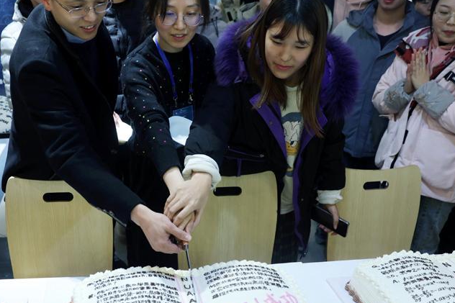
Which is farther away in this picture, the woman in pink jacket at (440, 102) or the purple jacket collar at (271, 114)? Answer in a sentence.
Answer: Checking the woman in pink jacket at (440, 102) against the purple jacket collar at (271, 114), the farther from the camera turns out to be the woman in pink jacket.
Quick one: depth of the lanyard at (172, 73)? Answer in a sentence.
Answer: In camera coordinates, the lanyard at (172, 73) has a depth of 2.00 metres.
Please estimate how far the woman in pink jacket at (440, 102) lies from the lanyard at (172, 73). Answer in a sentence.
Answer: Taking depth into account, the woman in pink jacket at (440, 102) and the lanyard at (172, 73) are 0.85 metres apart.
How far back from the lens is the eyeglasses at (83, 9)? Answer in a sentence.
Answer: The picture puts the eyeglasses at (83, 9) at a depth of 1.70 metres.
